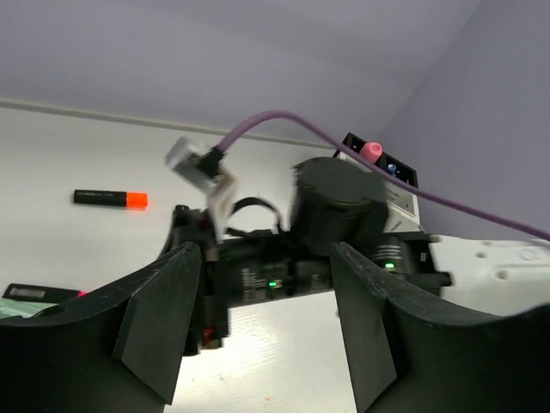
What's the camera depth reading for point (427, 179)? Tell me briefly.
The estimated depth of point (427, 179) from the camera is 0.934 meters.
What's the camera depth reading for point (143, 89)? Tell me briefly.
The estimated depth of point (143, 89) from the camera is 0.674 meters.
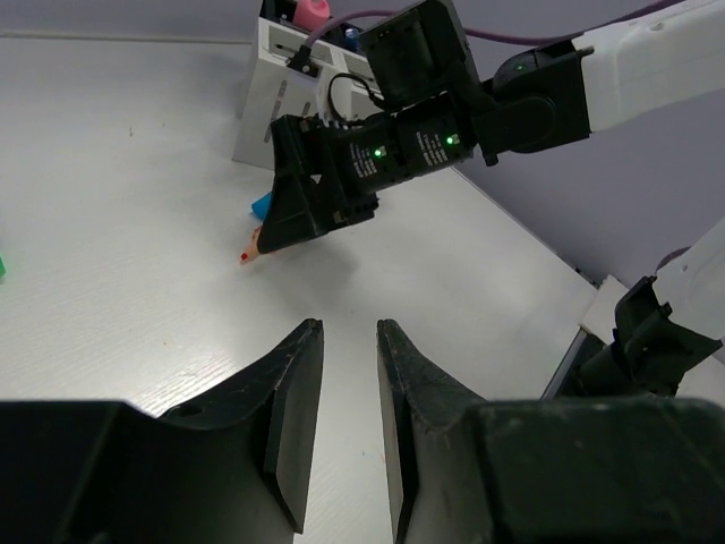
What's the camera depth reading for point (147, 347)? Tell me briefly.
The estimated depth of point (147, 347) from the camera is 0.329 meters.
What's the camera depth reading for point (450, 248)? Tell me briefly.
The estimated depth of point (450, 248) from the camera is 0.591 meters.
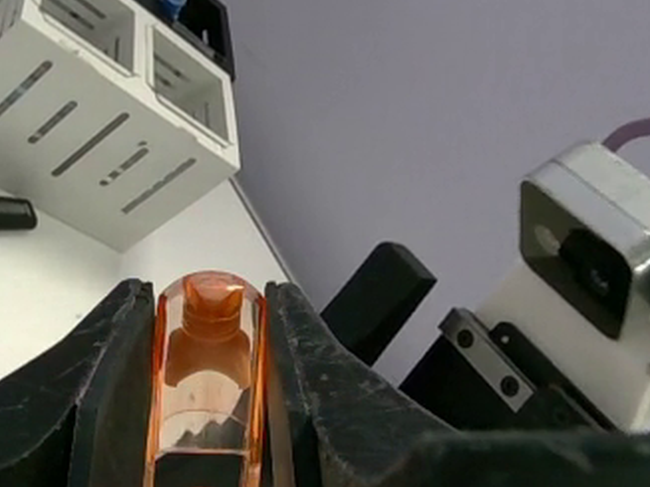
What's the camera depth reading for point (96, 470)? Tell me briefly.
The estimated depth of point (96, 470) from the camera is 0.085 meters.
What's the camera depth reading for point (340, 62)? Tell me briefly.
The estimated depth of point (340, 62) from the camera is 0.809 meters.
